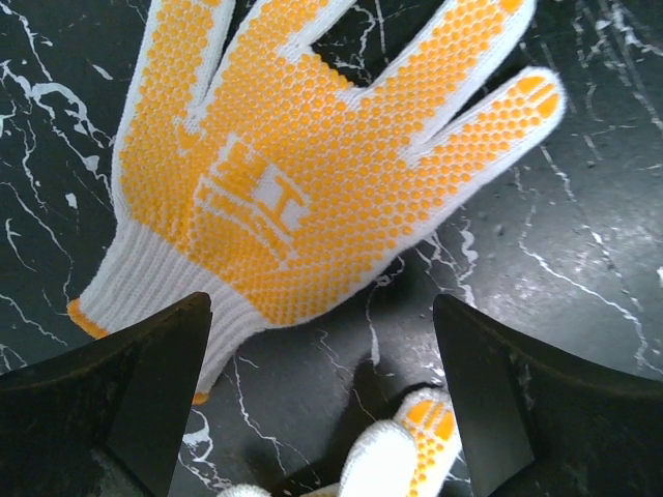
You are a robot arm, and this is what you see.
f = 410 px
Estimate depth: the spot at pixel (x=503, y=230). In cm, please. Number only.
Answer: 16.3
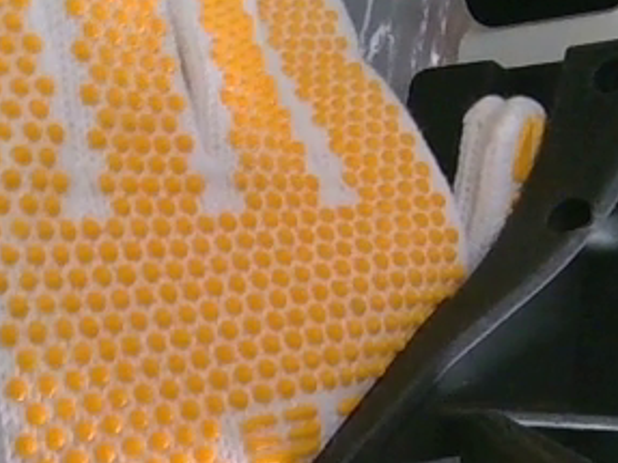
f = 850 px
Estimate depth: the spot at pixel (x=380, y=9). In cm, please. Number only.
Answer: 40.8
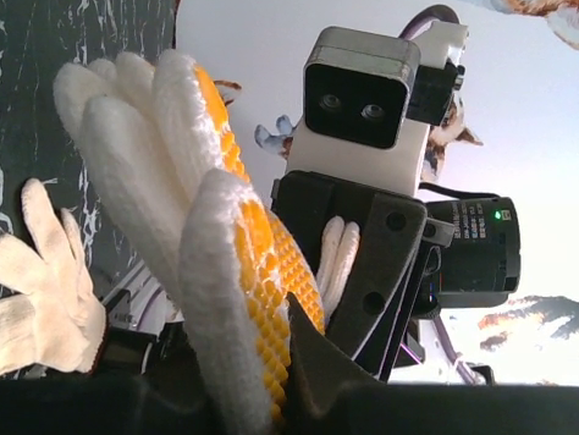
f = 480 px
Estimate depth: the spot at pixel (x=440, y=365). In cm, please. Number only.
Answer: 39.6
